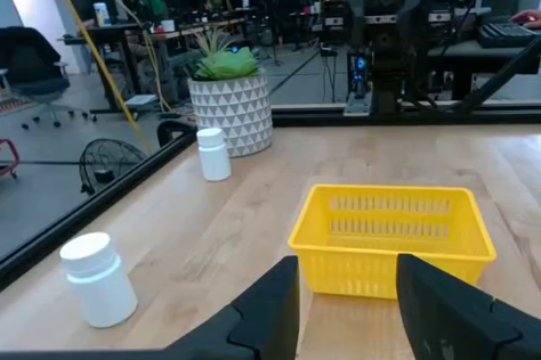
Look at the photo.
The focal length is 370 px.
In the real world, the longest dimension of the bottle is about 7.8 cm.
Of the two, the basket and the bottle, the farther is the basket.
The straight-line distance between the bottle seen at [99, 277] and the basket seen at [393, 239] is 26.2 cm.
